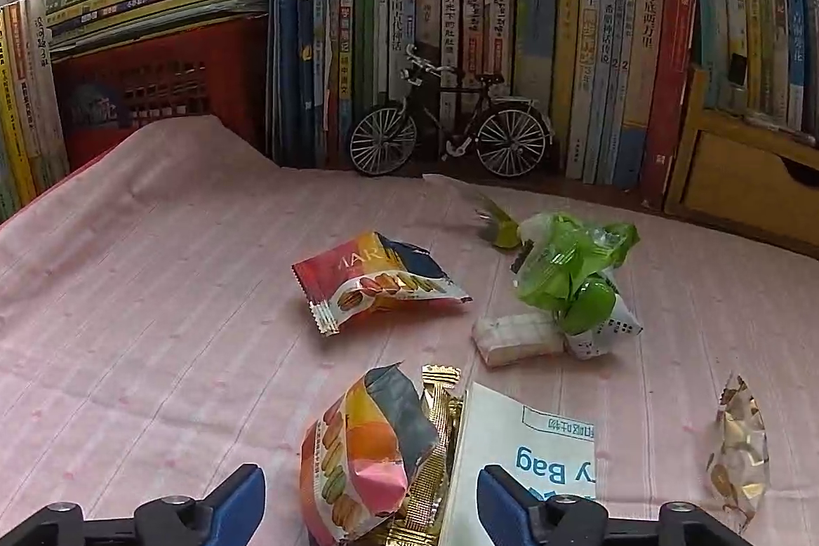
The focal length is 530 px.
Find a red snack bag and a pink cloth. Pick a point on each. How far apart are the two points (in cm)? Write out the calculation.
Red snack bag: at (369, 274), depth ≈ 26.2 cm
Pink cloth: at (127, 347), depth ≈ 26.5 cm
Offset across the image ≈ 13.7 cm
Depth offset = 26.5 - 26.2 = 0.3 cm
Distance = √(offset across the image² + depth offset²) = √(13.7² + 0.3²) = 13.7 cm
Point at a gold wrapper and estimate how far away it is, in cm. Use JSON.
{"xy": [739, 464], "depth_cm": 17.6}
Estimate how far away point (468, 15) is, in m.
0.368
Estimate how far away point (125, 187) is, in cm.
36.2
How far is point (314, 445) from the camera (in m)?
0.182
